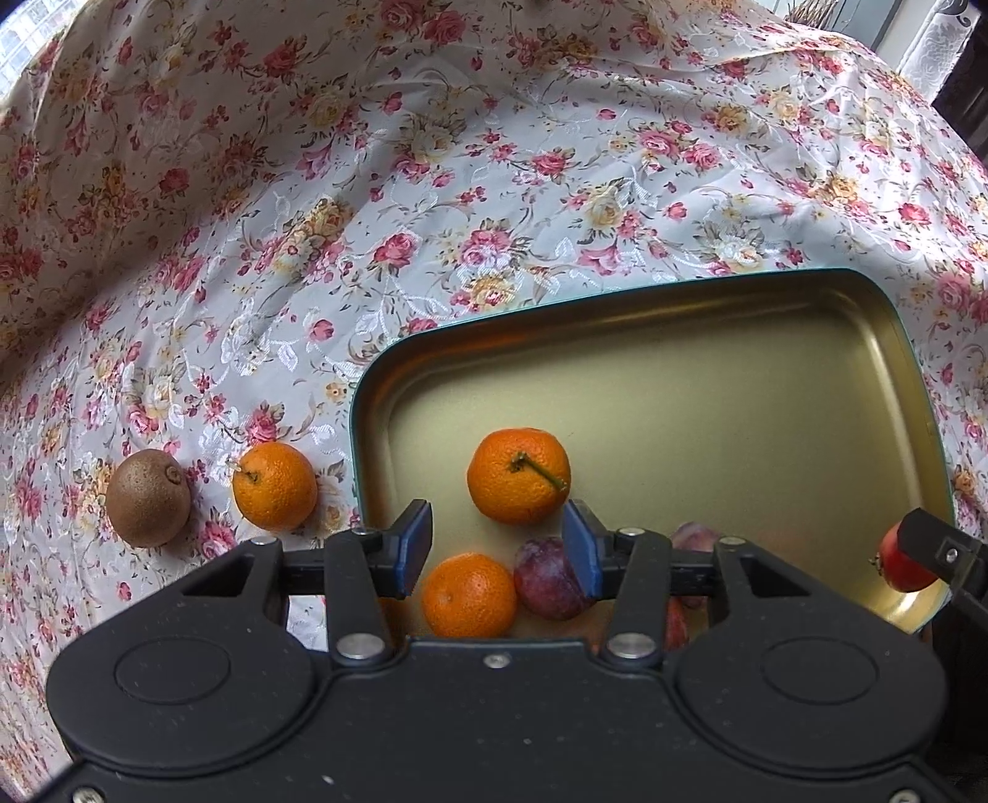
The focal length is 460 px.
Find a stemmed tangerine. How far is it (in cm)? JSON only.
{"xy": [519, 475], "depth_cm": 18.2}
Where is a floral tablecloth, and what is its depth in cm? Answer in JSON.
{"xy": [432, 216], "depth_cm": 25.7}
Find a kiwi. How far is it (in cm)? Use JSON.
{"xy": [148, 498], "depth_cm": 18.1}
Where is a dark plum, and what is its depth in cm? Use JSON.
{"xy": [549, 577], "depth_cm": 17.4}
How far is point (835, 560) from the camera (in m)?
0.189
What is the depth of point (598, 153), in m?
0.267
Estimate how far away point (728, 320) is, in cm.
22.5
